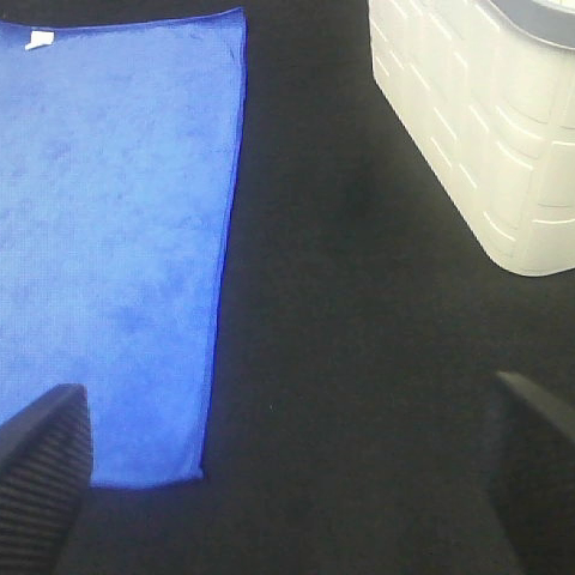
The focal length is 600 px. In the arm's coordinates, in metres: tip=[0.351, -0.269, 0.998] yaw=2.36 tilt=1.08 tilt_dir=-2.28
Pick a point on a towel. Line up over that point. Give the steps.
Towel: pixel (77, 240)
Spot straight below the gripper: below the picture
Gap right in the picture ~ -0.196 m
Gap up in the picture ~ 0.298 m
Picture right, in the arm's axes = (cos(yaw), sin(yaw)) = (cos(2.36), sin(2.36)) = (-0.710, 0.704)
Picture up, in the arm's axes = (-sin(yaw), cos(yaw)) = (-0.704, -0.710)
Move = gap right * picture right + gap up * picture up = -0.196 * (-0.710, 0.704) + 0.298 * (-0.704, -0.710) = (-0.071, -0.350) m
New position = tip + move = (0.351, -0.269) + (-0.071, -0.350) = (0.280, -0.619) m
Distance to move = sqrt((-0.071)**2 + (-0.350)**2) = 0.357 m
Lined up before moving (within 0.02 m)? 0.357 >= 0.02, so no
